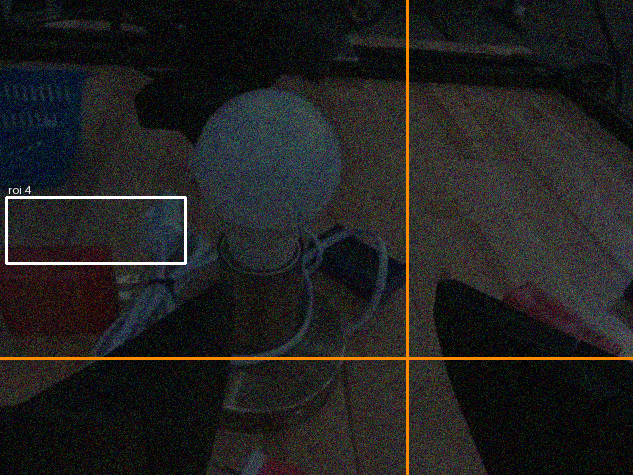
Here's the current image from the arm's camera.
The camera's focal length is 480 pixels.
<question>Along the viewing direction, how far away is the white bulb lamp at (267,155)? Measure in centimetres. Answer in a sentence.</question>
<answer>Along the camera's viewing axis, the white bulb lamp at (267,155) is 17.9 cm out.</answer>
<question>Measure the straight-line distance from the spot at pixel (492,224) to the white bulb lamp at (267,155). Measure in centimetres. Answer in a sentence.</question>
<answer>The spot at pixel (492,224) and the white bulb lamp at (267,155) are 27.6 cm apart.</answer>
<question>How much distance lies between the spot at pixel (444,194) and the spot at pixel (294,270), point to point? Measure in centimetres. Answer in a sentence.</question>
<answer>The estimated distance from the spot at pixel (294,270) to the spot at pixel (444,194) is 24.1 cm.</answer>
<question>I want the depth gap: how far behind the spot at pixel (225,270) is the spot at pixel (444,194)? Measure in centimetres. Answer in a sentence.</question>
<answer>The spot at pixel (444,194) sits deeper in the scene than the spot at pixel (225,270), by 20.7 cm.</answer>
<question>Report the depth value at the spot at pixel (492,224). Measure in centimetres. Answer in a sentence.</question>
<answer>The spot at pixel (492,224) has a depth from the camera of 40.2 cm.</answer>
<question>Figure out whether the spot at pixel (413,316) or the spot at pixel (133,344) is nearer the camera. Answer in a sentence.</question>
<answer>Comparing the spot at pixel (133,344) and the spot at pixel (413,316), the smaller distance from the camera belongs to the spot at pixel (133,344).</answer>
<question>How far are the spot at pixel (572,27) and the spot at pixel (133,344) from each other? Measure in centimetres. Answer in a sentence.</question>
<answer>Going straight from the spot at pixel (572,27) to the spot at pixel (133,344) covers 452.1 cm.</answer>
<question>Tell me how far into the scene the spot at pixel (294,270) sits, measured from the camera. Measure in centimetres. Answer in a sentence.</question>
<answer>Relative to the camera, the spot at pixel (294,270) sits at a depth of 22.9 cm.</answer>
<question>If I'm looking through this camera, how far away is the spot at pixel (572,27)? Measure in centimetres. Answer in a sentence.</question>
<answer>The distance from the camera to the spot at pixel (572,27) is 377.3 cm.</answer>
